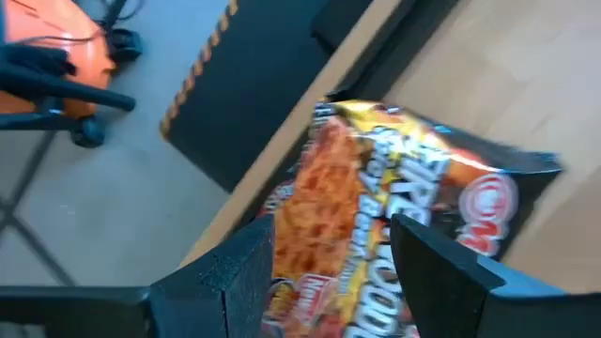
The spot at pixel x=110, y=161 sits one thousand one hundred seventy-seven millimetres from the camera.
Seen from the camera, the spot at pixel x=231, y=256 lies at a depth of seventy-two millimetres.
The image puts the spot at pixel x=490, y=194 at a depth of one hundred twenty-eight millimetres.
The distance from the camera to the spot at pixel x=405, y=53 is one hundred fifty-nine millimetres.
From the viewpoint of this photo, the spot at pixel x=463, y=312 is sixty-four millimetres away.
The spot at pixel x=97, y=239 and the spot at pixel x=231, y=256 are one thousand four hundred nine millimetres apart.
The spot at pixel x=405, y=53 lies at a distance from the spot at pixel x=463, y=312 of about one hundred thirty-four millimetres.
Of the spot at pixel x=97, y=239 and the spot at pixel x=554, y=275, the camera is closer to the spot at pixel x=554, y=275.
